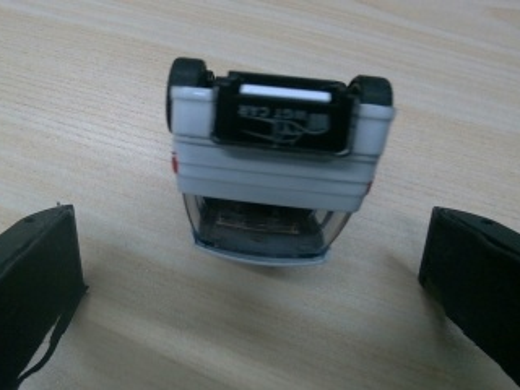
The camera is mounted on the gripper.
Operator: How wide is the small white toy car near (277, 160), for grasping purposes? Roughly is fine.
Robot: About 3 centimetres.
